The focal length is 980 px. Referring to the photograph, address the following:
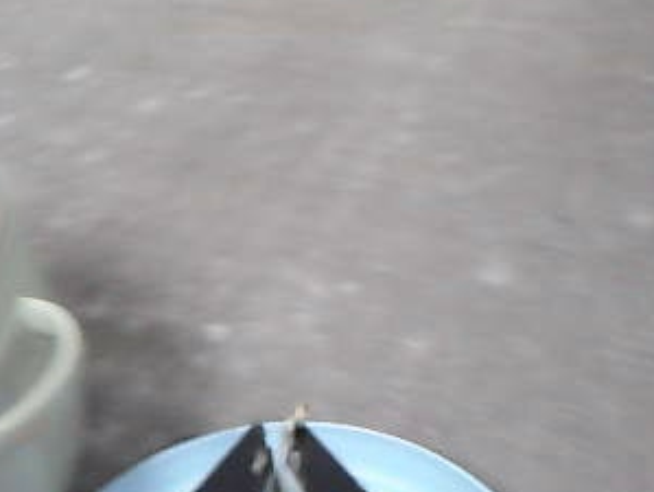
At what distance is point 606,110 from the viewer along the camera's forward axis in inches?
23.99

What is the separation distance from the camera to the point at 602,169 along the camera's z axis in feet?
1.848

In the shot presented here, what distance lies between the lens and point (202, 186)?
58.4 cm

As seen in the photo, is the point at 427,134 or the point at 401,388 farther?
the point at 427,134

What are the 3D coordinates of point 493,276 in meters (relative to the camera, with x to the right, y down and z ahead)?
(0.084, 0.016, 0.502)

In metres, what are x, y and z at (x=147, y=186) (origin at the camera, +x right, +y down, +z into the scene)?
(-0.108, -0.036, 0.589)

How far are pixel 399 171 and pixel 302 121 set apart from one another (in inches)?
3.38

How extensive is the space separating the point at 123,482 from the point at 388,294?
17.2cm

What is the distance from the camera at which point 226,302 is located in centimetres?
50.2

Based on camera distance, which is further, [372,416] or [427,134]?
[427,134]

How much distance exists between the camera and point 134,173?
0.601m

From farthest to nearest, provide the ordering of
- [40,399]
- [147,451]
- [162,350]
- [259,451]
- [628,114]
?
1. [628,114]
2. [162,350]
3. [147,451]
4. [40,399]
5. [259,451]

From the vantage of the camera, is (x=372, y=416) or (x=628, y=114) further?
(x=628, y=114)

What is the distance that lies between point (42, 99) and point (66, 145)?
6.9 centimetres

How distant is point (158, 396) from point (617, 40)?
1.336 ft

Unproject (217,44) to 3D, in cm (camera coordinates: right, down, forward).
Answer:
(-8.0, -14.8, 72.3)

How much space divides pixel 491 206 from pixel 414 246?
5.2 cm

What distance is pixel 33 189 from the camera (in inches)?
23.51

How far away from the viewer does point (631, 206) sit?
535 millimetres

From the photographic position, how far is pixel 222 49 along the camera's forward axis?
0.716m

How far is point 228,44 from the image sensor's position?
722 mm

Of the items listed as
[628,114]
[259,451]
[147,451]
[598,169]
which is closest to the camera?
[259,451]

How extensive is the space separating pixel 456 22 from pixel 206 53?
0.181 m
